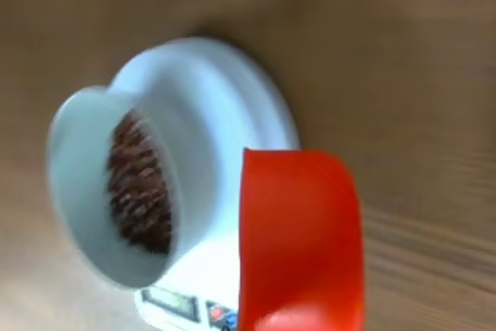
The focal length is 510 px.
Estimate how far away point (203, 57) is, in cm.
29.4
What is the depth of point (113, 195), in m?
0.35
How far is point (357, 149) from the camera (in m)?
0.28
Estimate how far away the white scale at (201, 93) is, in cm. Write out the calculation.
Real size ≈ 16.0 cm
Edge pixels: (120, 284), (211, 39)
Size in pixels = sqrt((211 - 120)^2 + (284 - 39)^2) = 261 px
Distance from the camera = focal length * real size / size in pixels = 510 * 16.0 / 261 = 31.3 cm
